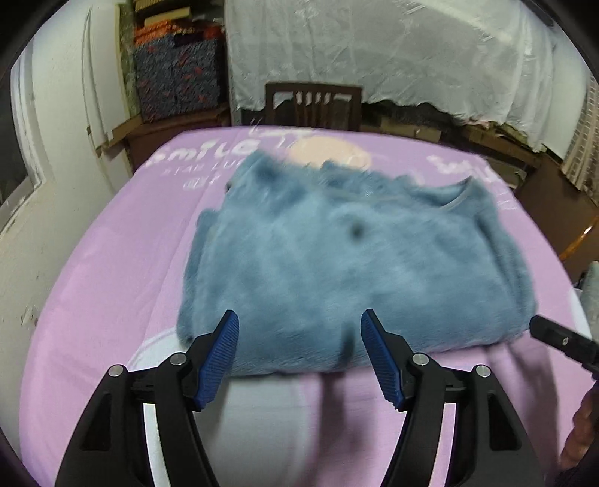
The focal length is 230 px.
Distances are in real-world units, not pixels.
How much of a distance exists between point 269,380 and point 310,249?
108 mm

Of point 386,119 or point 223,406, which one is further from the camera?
point 386,119

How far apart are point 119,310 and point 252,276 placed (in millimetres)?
146

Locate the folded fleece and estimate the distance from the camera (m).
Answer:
(336, 269), 0.177 m

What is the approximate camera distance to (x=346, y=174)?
26.2cm

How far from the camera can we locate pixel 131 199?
293 mm

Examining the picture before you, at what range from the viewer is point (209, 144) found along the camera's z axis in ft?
1.362

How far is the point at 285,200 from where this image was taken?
8.59 inches

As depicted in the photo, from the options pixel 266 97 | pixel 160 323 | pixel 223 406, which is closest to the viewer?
pixel 223 406

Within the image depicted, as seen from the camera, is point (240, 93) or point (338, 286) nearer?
point (338, 286)

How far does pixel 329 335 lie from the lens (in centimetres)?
14.4

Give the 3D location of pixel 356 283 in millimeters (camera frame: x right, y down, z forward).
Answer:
(42, 22, 168)

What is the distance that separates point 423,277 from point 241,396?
6.51 inches

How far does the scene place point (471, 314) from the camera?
5.94 inches

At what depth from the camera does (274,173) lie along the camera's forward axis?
0.222 m

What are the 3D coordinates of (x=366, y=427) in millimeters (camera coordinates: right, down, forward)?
(46, 120, 122)

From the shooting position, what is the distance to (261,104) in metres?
0.817

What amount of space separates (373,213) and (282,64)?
0.862m
